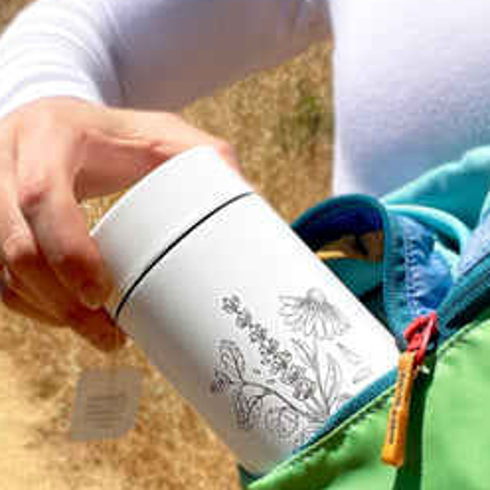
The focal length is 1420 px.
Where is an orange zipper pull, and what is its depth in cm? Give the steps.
Location: (406, 386)
Edge pixels: (388, 463), (431, 311)
Size in pixels = √((431 - 388)² + (463 - 311)²) = 158 px
True size ≈ 5.5 cm
Distance = focal length · true size / size in pixels = 1420 · 5.5 / 158 = 49.4 cm
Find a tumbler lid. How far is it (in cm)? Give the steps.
Location: (163, 214)
Edge pixels: (107, 265), (222, 159)
Size in pixels = √((222 - 107)² + (265 - 159)²) = 156 px
True size ≈ 5.8 cm
Distance = focal length · true size / size in pixels = 1420 · 5.8 / 156 = 52.8 cm
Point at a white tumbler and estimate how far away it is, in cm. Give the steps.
Location: (236, 307)
Edge pixels: (137, 184), (326, 417)
Size in pixels = √((326 - 137)² + (417 - 184)²) = 300 px
True size ≈ 11.0 cm
Distance = focal length · true size / size in pixels = 1420 · 11.0 / 300 = 52.1 cm
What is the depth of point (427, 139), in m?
0.597
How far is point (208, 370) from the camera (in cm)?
52.5
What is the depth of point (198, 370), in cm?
52.7
